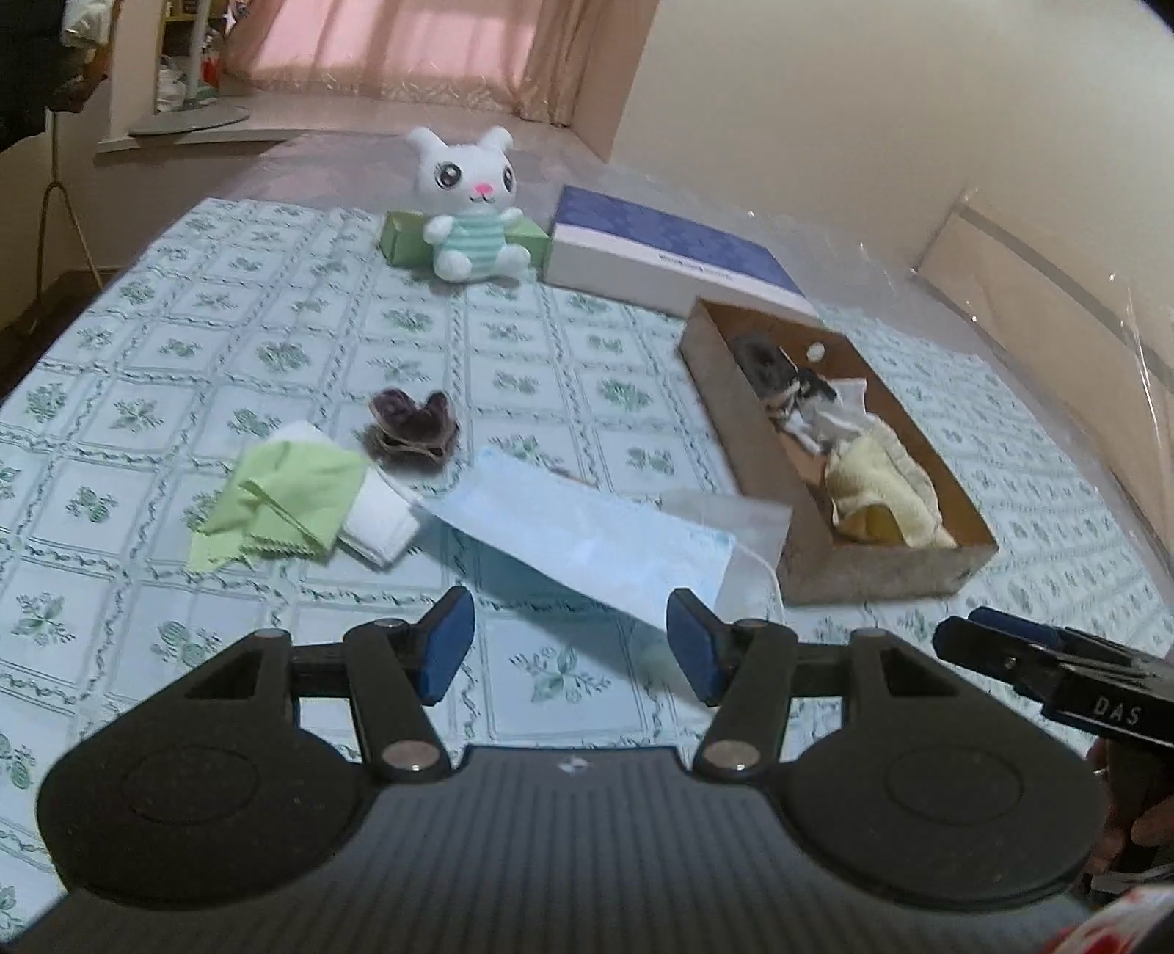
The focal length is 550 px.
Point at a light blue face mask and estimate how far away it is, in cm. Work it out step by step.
Position in the image: (625, 555)
Edges: (450, 493), (718, 590)
Size in the image = √((718 − 450)² + (590 − 493)²) = 285 px
True size ≈ 17.2 cm
Distance = focal length × true size ÷ size in the image = 550 × 17.2 ÷ 285 = 33.2 cm
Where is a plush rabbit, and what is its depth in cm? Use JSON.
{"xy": [467, 187], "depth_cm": 50.3}
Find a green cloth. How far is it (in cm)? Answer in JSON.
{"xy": [287, 498], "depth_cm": 26.7}
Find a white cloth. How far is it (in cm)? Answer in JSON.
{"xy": [381, 525], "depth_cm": 28.7}
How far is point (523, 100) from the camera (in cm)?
167.9
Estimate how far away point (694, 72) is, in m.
1.128
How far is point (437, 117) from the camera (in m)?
1.441
